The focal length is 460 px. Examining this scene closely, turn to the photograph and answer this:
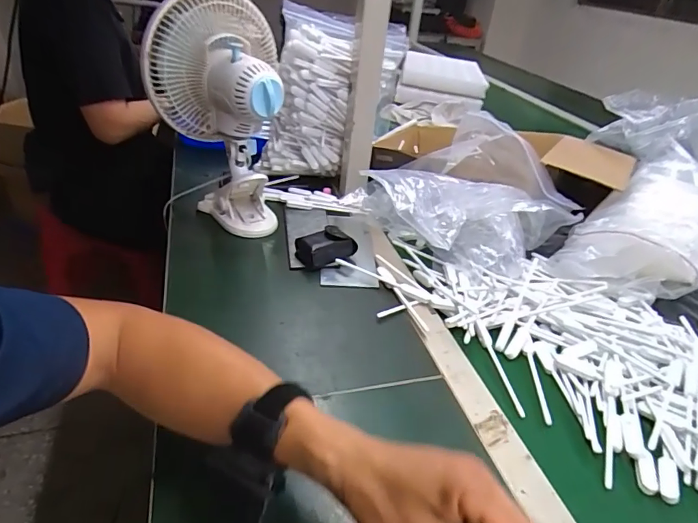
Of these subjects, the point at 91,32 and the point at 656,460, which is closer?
the point at 656,460

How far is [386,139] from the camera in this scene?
0.89 meters

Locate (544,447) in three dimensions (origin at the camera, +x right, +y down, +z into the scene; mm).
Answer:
(191, 182, 452)

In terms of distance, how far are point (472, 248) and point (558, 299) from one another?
133 millimetres

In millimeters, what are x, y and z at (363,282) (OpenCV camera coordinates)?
(20, 29, 633)

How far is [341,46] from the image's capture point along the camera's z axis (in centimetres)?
71.8

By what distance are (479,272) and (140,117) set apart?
2.604 feet

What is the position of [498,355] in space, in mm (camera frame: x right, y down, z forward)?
(179, 112, 551)

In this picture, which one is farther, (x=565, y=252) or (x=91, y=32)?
(x=91, y=32)

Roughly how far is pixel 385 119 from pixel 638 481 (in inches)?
41.28

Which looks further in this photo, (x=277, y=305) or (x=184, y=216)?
(x=184, y=216)

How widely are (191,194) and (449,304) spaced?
1.501 feet

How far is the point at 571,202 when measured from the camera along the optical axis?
25.53 inches

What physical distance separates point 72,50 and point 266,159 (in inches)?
21.02

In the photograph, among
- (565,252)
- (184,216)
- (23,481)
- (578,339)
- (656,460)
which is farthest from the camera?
(23,481)

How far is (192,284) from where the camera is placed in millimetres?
644

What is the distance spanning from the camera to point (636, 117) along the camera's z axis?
0.81 m

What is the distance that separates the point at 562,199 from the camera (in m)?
0.64

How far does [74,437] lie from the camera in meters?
1.06

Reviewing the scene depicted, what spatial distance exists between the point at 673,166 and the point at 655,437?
479mm

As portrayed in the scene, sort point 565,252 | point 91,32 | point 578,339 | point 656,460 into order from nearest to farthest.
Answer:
point 656,460 → point 578,339 → point 565,252 → point 91,32

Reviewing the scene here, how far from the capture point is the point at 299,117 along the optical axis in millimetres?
755

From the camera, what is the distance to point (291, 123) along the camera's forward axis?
0.77m
